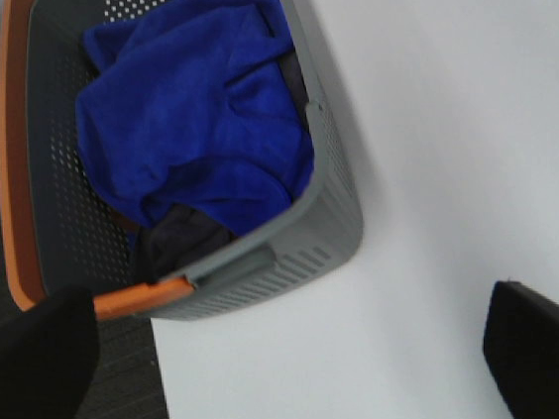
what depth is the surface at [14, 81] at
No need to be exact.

46 centimetres

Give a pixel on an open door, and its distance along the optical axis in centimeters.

I can't find the open door in this picture.

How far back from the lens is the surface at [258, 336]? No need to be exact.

49 centimetres

